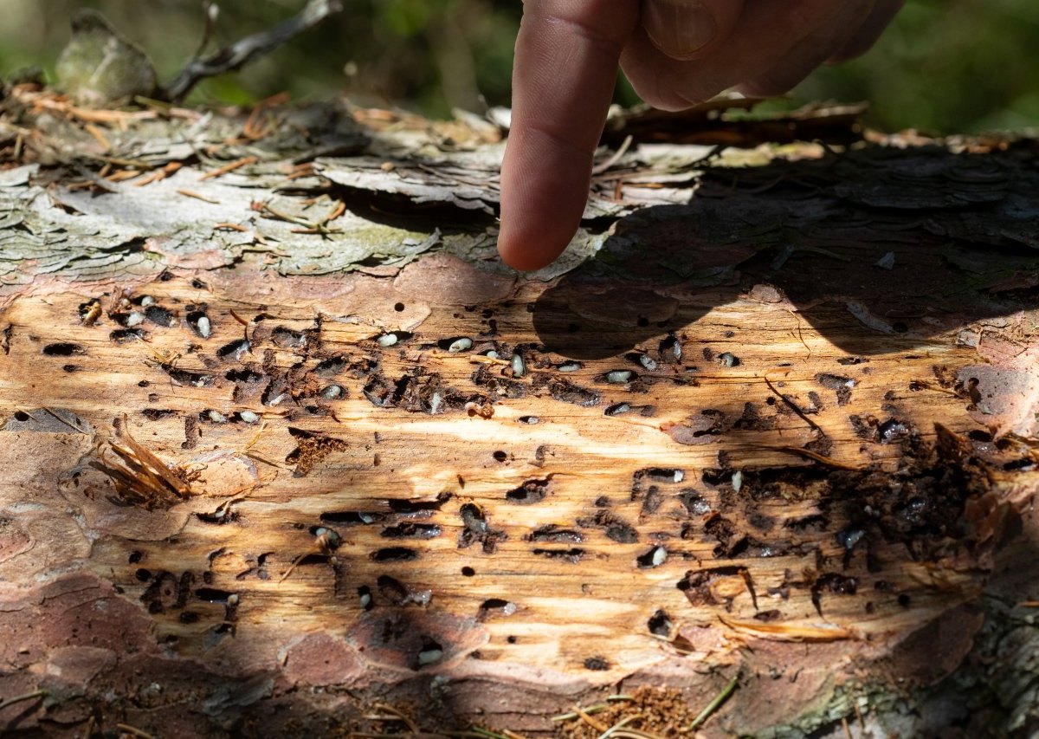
the brown debris @ (141, 473) grasp width = 1.1 cm.
the beetle boring hole @ (352, 516) max extent = 1.2 cm.
measured depth of the beetle boring hole @ (352, 516) = 18.1 cm.
the brown debris @ (141, 473) distance to camera = 18.2 cm.
